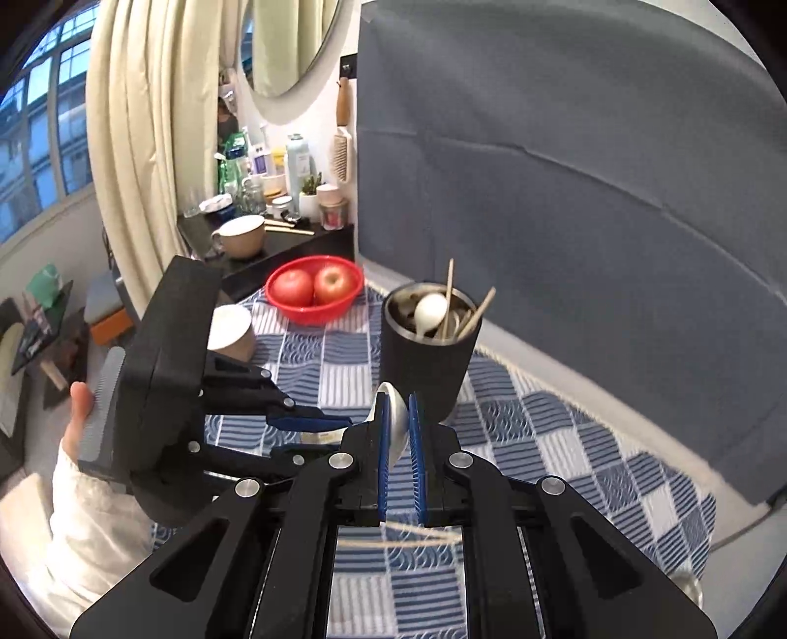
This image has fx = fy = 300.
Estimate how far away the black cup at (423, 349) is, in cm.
32.3
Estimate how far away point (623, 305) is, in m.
0.342
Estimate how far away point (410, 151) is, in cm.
48.8
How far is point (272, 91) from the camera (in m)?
0.637
